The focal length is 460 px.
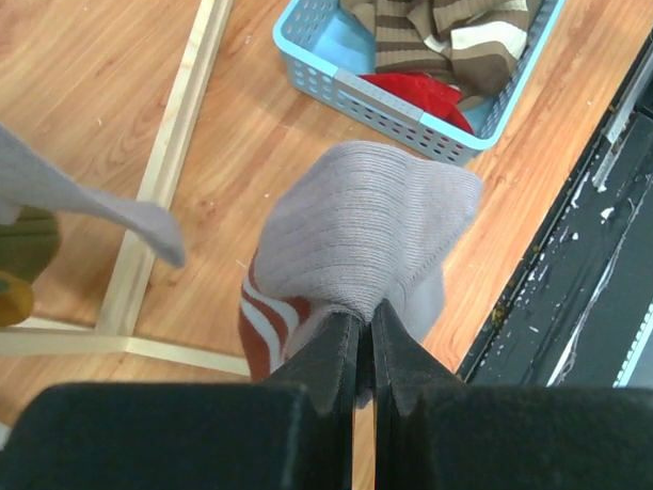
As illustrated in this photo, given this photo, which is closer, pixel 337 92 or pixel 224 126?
pixel 337 92

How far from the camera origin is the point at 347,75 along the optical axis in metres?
0.381

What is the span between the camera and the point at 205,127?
458 millimetres

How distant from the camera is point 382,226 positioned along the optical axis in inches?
4.75

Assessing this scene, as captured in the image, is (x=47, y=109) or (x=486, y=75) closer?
(x=486, y=75)

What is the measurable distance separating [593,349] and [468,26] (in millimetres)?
326

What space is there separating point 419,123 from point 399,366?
322 mm

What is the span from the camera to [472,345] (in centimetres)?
41.6

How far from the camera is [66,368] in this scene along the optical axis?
40.8 cm

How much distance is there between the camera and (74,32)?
47.9cm

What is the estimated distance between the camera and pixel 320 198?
0.127 metres

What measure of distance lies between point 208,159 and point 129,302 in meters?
0.148

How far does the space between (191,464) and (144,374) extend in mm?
414

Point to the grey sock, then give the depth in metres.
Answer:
(369, 215), 0.120 metres

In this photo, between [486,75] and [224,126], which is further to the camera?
[224,126]

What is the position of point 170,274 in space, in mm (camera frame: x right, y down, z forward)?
(-138, 27, 426)

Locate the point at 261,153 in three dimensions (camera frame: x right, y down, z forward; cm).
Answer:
(-6.1, -8.8, 45.3)

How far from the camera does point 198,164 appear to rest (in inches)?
17.70
